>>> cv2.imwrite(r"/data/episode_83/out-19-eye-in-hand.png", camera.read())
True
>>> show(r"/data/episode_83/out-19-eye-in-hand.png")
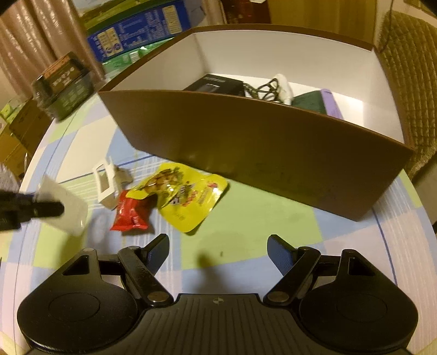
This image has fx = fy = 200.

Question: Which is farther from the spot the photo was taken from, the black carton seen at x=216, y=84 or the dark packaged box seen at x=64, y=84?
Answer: dark packaged box

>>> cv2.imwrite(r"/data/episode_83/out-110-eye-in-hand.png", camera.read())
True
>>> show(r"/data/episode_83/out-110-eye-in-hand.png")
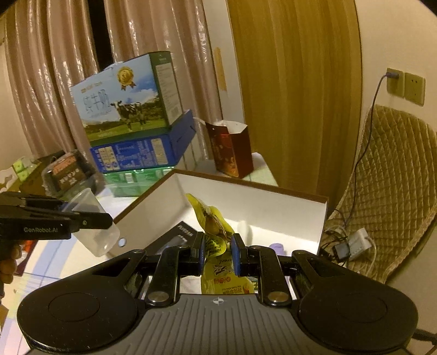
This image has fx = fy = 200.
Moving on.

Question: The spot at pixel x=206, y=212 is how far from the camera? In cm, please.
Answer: 14.4

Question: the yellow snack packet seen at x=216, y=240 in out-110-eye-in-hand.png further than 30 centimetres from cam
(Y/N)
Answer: N

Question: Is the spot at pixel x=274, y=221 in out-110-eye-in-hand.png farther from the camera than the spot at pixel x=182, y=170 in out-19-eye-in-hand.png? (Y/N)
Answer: Y

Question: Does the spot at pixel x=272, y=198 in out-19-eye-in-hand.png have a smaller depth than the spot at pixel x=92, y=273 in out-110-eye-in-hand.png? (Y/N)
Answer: N

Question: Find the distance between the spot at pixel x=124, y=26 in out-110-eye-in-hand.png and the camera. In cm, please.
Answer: 90.3

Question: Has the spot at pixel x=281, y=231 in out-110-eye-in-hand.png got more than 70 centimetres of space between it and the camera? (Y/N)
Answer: N

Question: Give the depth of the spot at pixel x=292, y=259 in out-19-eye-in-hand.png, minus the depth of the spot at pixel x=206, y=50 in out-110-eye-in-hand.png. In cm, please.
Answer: -100.6

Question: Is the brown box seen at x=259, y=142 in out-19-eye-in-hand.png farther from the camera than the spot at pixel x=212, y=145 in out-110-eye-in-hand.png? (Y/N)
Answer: N

